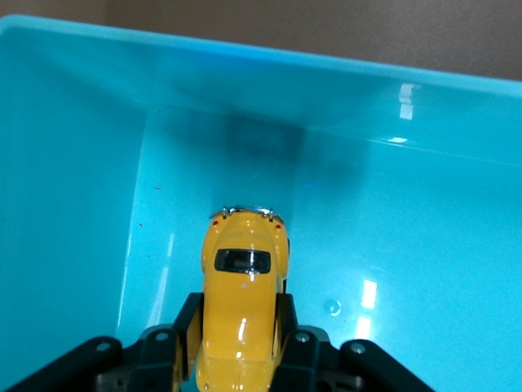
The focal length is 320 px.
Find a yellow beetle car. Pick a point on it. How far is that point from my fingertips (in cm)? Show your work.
Where the fingertips would meet: pixel (242, 312), depth ≈ 16.4 cm
Yellow beetle car: pixel (247, 244), depth ≈ 15.4 cm
Ahead = object depth - fingertip depth = 15.4 - 16.4 = -1.0 cm
Right of the fingertips ≈ 0.3 cm
Down from the fingertips ≈ -3.7 cm
Distance = √(ahead² + right² + down²) = √((-1.0)² + 0.3² + (-3.7)²) = 3.8 cm
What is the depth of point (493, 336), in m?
0.190
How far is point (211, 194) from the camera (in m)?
0.215
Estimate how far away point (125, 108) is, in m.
0.201
